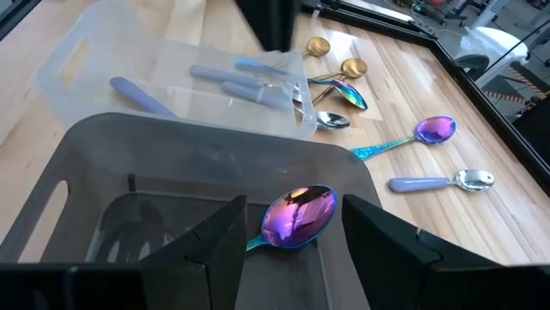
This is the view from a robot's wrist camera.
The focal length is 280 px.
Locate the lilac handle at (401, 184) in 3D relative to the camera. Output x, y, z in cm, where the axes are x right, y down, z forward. (15.0, 3.2, 32.2)
